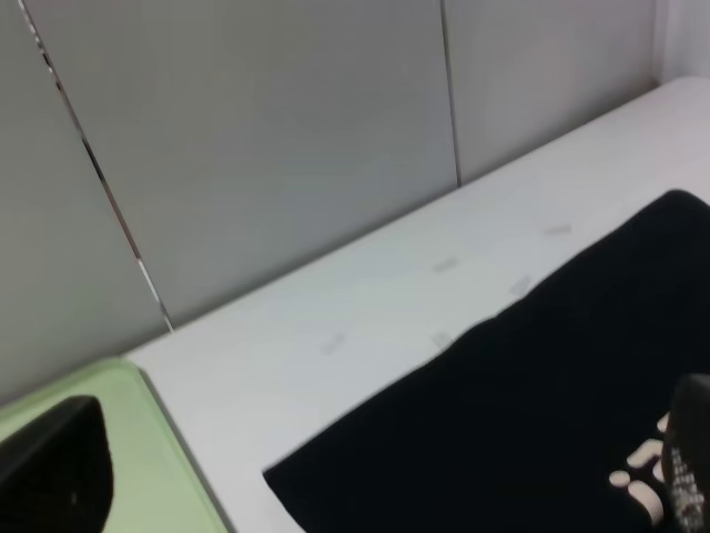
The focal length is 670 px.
Give the 3D distance separating the shirt @ [521, 422] and the point at [580, 230].
=> 0.283 m.
Estimate depth: the shirt @ [521, 422].
=> 0.501 m.
In this picture, how far from the camera is the point at [54, 349]?
=> 0.670 m.
please estimate depth for the point at [422, 329]
=> 0.624 m.
How far is the point at [580, 230] from where the picture was taken?
=> 0.712 m.
Can you tell how far the point at [236, 478] is from the camera?
=> 0.519 m.
